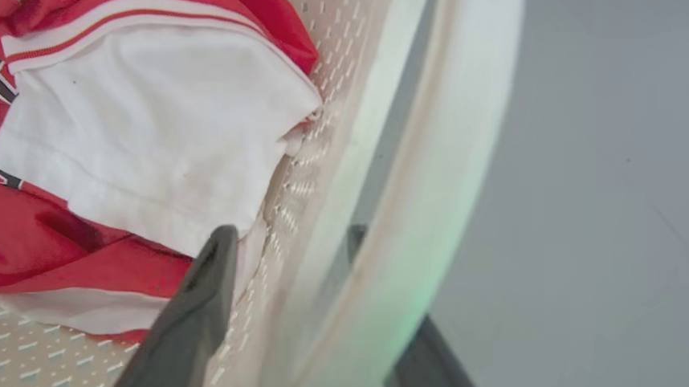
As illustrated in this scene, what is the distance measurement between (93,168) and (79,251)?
0.05 m

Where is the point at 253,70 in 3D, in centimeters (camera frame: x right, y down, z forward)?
(-4.6, -6.1, 19.5)

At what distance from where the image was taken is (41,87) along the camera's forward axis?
176 millimetres

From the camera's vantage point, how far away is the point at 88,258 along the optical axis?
0.597ft

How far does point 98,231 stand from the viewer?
19.0 centimetres

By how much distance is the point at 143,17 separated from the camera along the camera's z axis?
18.3 centimetres

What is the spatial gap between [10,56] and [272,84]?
0.13 meters

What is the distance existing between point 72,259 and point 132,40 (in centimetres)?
11.4

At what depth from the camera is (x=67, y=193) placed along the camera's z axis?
175 mm

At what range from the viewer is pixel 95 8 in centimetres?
18.4

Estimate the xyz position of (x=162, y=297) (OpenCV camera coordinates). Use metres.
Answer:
(-0.095, 0.054, 0.193)

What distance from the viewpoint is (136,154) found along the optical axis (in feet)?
0.58

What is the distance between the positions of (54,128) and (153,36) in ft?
0.21

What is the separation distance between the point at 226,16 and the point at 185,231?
4.24 inches

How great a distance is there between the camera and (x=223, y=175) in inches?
7.70

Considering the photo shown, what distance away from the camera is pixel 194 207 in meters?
0.19

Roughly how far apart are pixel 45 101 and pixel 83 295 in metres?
0.10

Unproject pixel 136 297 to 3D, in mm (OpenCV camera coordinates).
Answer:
(-108, 54, 190)
